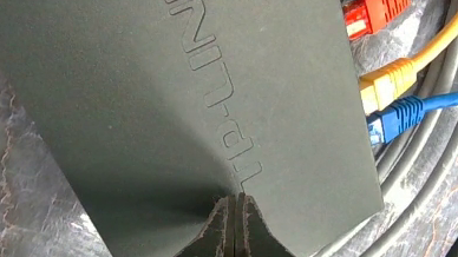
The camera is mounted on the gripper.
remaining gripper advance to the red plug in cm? about 6.1 cm
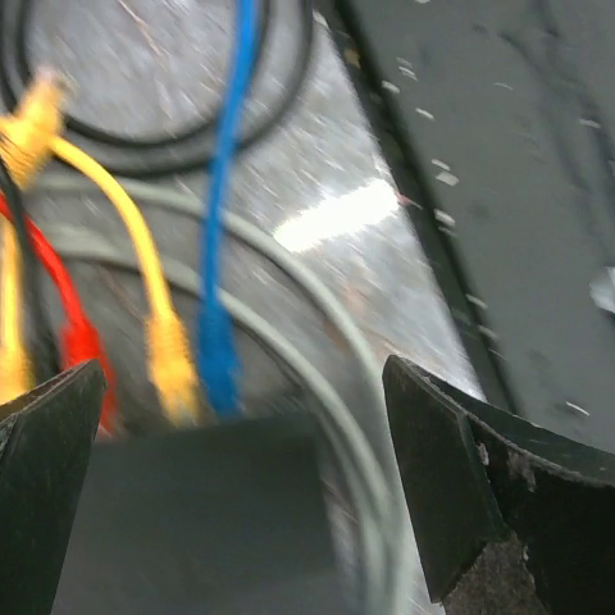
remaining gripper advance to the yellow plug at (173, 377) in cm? about 1.1 cm
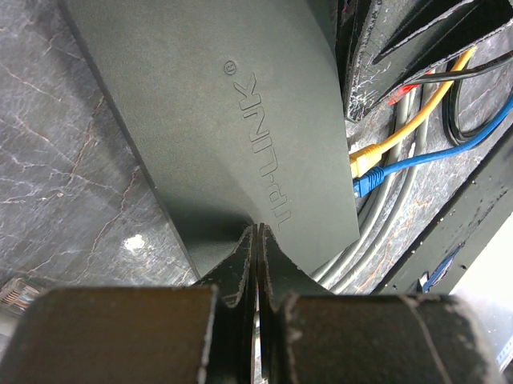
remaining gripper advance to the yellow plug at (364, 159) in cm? about 5.6 cm
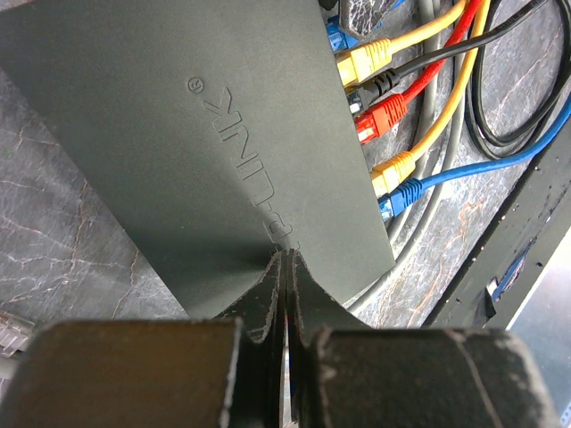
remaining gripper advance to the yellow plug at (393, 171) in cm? about 4.9 cm
